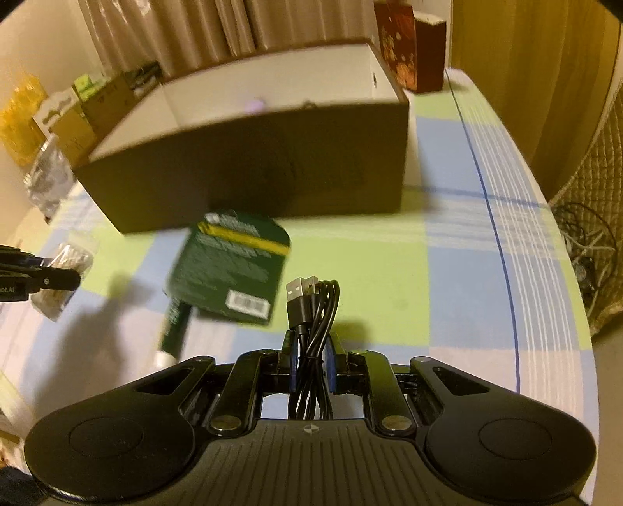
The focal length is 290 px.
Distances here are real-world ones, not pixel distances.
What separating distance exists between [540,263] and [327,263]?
21.6 cm

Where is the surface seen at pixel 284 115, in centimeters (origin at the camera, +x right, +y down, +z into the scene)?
(-1.9, -11.4, 19.6)

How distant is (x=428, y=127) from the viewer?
14.32 inches

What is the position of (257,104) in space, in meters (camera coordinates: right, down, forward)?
(-0.085, -0.259, 0.407)

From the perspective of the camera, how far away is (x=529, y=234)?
0.242 metres

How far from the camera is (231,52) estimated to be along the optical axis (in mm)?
1221

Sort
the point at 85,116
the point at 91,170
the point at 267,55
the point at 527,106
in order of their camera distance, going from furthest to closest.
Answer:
1. the point at 85,116
2. the point at 527,106
3. the point at 267,55
4. the point at 91,170

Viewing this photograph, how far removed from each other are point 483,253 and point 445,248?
0.040 m

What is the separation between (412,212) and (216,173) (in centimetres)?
19.4

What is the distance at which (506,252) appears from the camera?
9.28 inches

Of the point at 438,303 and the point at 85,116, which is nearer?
the point at 438,303

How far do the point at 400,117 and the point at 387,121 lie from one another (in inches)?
0.42

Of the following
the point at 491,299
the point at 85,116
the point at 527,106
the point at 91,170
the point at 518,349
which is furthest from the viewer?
the point at 85,116

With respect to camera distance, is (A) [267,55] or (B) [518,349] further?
(A) [267,55]

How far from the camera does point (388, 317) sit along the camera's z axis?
0.221m

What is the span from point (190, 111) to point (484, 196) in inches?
18.50

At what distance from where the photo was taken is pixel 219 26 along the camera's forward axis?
3.546ft

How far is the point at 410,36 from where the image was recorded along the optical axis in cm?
34.0

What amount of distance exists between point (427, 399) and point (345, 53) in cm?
43.8

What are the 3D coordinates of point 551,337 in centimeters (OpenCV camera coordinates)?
(20.7, 6.0, 18.0)

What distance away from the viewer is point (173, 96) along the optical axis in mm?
393

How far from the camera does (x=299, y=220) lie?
0.292 metres

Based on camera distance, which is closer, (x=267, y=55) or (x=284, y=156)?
(x=284, y=156)
